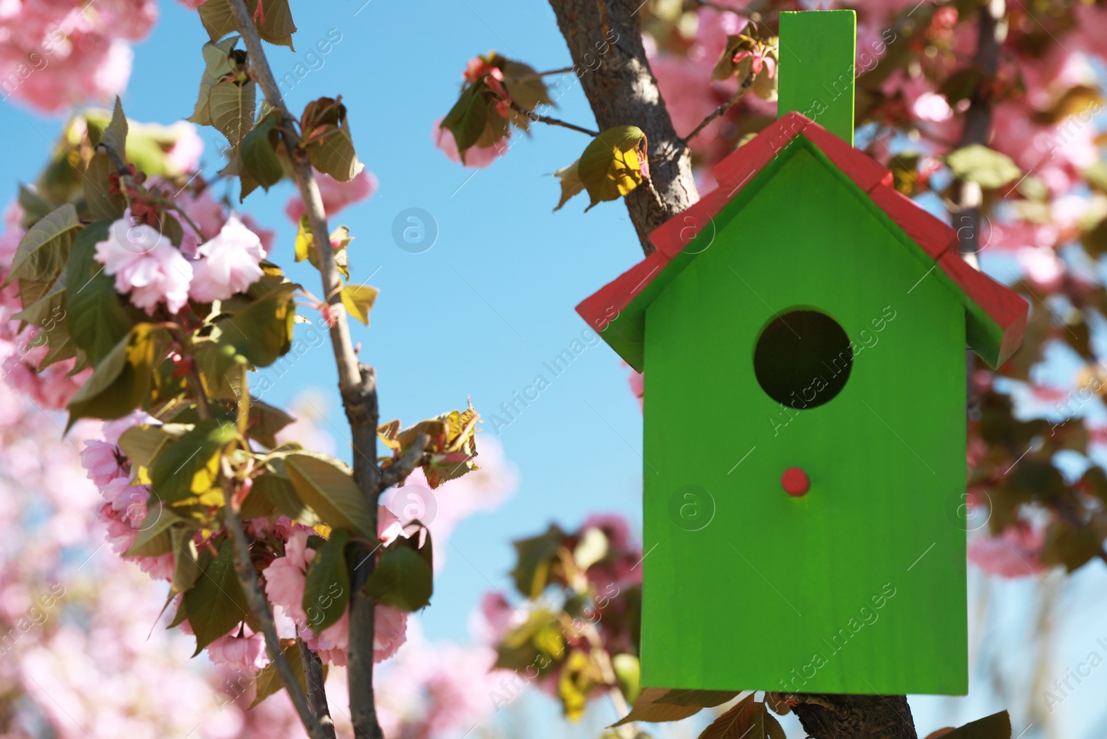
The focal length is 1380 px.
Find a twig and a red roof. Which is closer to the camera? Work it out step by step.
Twig: at (551, 120), depth: about 56.2 cm
Red roof: at (876, 182), depth: about 47.6 cm
Compare the depths: 47.6 < 56.2
Answer: red roof
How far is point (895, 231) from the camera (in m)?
0.48
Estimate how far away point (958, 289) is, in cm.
47.4
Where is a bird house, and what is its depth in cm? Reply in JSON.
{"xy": [804, 410], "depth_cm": 47.3}
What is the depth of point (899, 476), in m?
0.46
